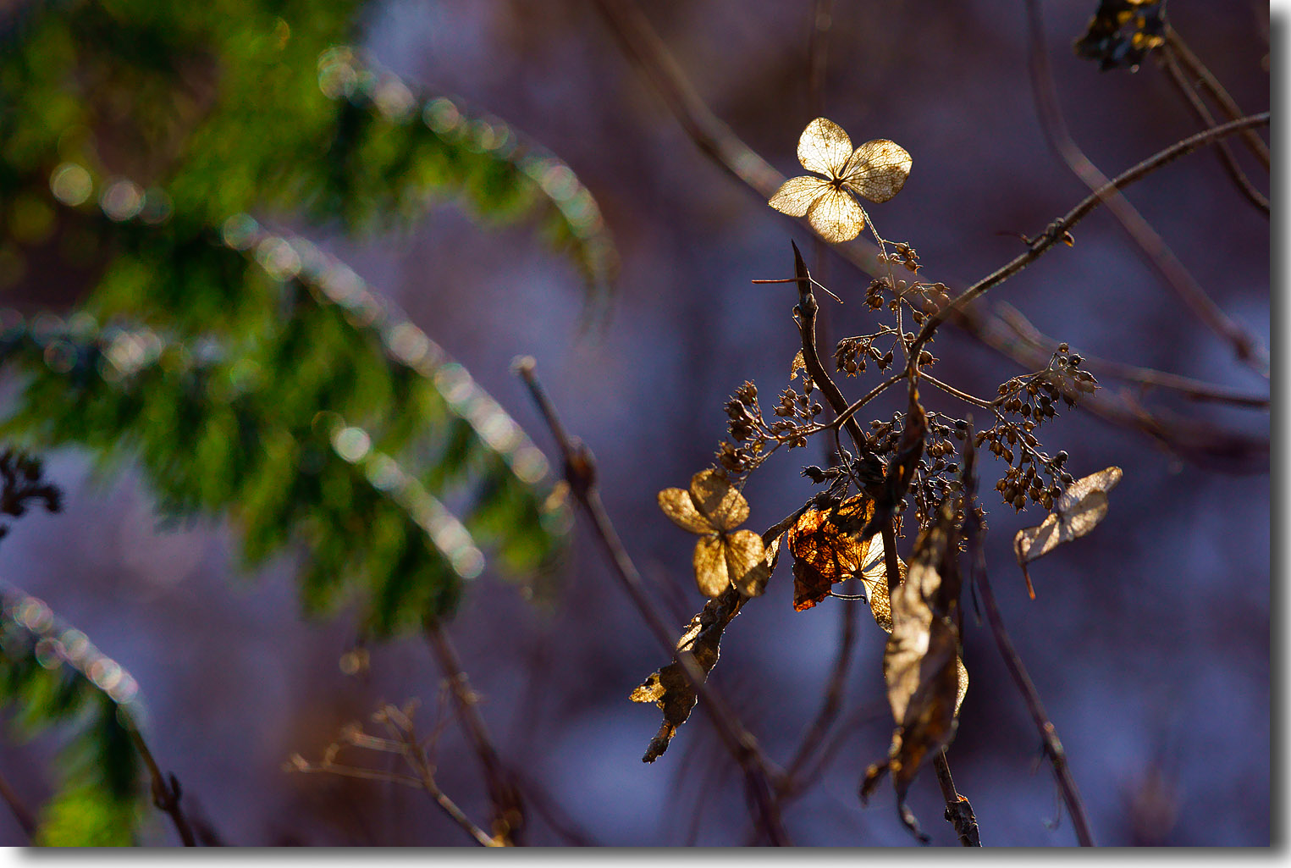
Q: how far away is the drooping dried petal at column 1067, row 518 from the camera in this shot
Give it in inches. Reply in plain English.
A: I'd estimate 8.2 inches.
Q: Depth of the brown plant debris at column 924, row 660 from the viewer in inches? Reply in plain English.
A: Somewhere near 6.8 inches.
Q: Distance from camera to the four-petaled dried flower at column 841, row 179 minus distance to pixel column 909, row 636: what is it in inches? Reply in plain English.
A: Roughly 1.7 inches farther from the camera.
